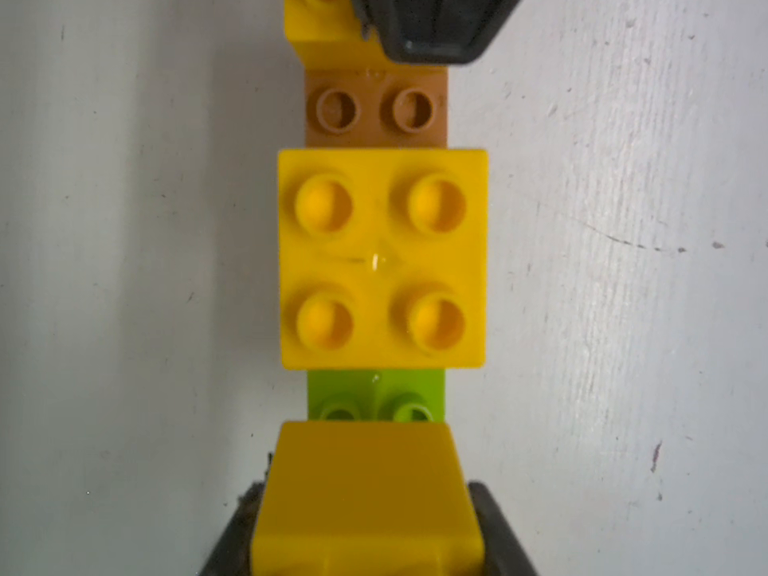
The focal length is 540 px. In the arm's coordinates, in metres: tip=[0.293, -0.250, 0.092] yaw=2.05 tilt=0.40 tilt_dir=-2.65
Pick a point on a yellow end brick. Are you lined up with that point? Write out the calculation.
Yellow end brick: pixel (363, 530)
Spot straight below the gripper: (370, 511)
Gap right in the picture ≈ -0.001 m
Gap up in the picture ≈ 0.012 m (measured parallel to the ground, though from here the point appears below the landing spot)
Picture right, in the arm's axes = (cos(yaw), sin(yaw)) = (cos(2.05), sin(2.05)) = (-0.461, 0.887)
Picture up, in the arm's axes = (-sin(yaw), cos(yaw)) = (-0.887, -0.461)
Move = gap right · picture right + gap up · picture up = -0.001 · (-0.461, 0.887) + 0.012 · (-0.887, -0.461) = (-0.010, -0.006) m
New position = tip + move = (0.293, -0.250) + (-0.010, -0.006) = (0.283, -0.256) m
Distance to move = √((-0.010)² + (-0.006)²) = 0.012 m
Lined up (within 0.02 m)? 0.012 < 0.02, so yes
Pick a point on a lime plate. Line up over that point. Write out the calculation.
Lime plate: pixel (374, 393)
Spot straight below the gripper: (370, 511)
Gap right in the picture ≈ 0.001 m
Gap up in the picture ≈ 0.015 m
Picture right, in the arm's axes = (cos(yaw), sin(yaw)) = (cos(2.05), sin(2.05)) = (-0.461, 0.887)
Picture up, in the arm's axes = (-sin(yaw), cos(yaw)) = (-0.887, -0.461)
Move = gap right · picture right + gap up · picture up = 0.001 · (-0.461, 0.887) + 0.015 · (-0.887, -0.461) = (-0.014, -0.006) m
New position = tip + move = (0.293, -0.250) + (-0.014, -0.006) = (0.279, -0.256) m
Distance to move = √((-0.014)² + (-0.006)²) = 0.015 m
Lined up already (within 0.02 m)? 0.015 < 0.02, so yes
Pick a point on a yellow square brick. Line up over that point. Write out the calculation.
Yellow square brick: pixel (383, 259)
Spot straight below the gripper: (370, 511)
Gap right in the picture ≈ 0.002 m
Gap up in the picture ≈ 0.044 m
Picture right, in the arm's axes = (cos(yaw), sin(yaw)) = (cos(2.05), sin(2.05)) = (-0.461, 0.887)
Picture up, in the arm's axes = (-sin(yaw), cos(yaw)) = (-0.887, -0.461)
Move = gap right · picture right + gap up · picture up = 0.002 · (-0.461, 0.887) + 0.044 · (-0.887, -0.461) = (-0.040, -0.019) m
New position = tip + move = (0.293, -0.250) + (-0.040, -0.019) = (0.253, -0.269) m
Distance to move = √((-0.040)² + (-0.019)²) = 0.044 m
Lined up already (within 0.02 m)? 0.044 ≥ 0.02, so no
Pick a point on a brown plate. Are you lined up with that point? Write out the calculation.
Brown plate: pixel (374, 107)
Spot straight below the gripper: (370, 511)
Gap right in the picture ≈ 0.001 m
Gap up in the picture ≈ 0.067 m
Picture right, in the arm's axes = (cos(yaw), sin(yaw)) = (cos(2.05), sin(2.05)) = (-0.461, 0.887)
Picture up, in the arm's axes = (-sin(yaw), cos(yaw)) = (-0.887, -0.461)
Move = gap right · picture right + gap up · picture up = 0.001 · (-0.461, 0.887) + 0.067 · (-0.887, -0.461) = (-0.060, -0.030) m
New position = tip + move = (0.293, -0.250) + (-0.060, -0.030) = (0.233, -0.280) m
Distance to move = √((-0.060)² + (-0.030)²) = 0.067 m
Lined up (within 0.02 m)? 0.067 ≥ 0.02, so no
